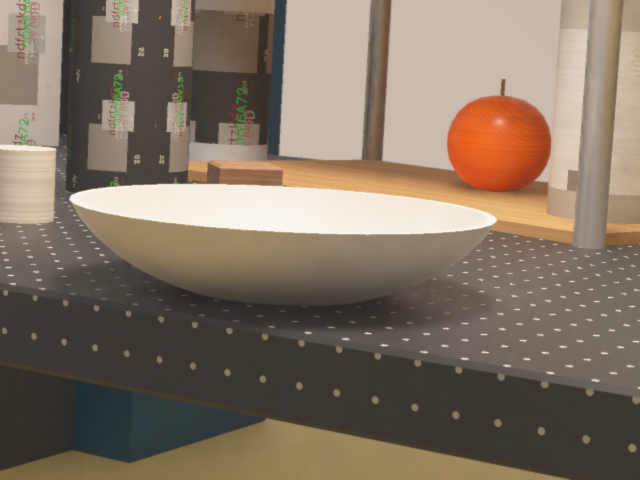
z offset the cylinder at (27, 184) from the bowl at (278, 253) ... 230 mm.
closer to viewer the surface at (535, 148) vs the surface at (56, 40) ... The surface at (535, 148).
nearer the camera, the surface at (461, 237) or the surface at (42, 230) ... The surface at (461, 237).
estimated depth of the surface at (599, 25) ... 761 mm.
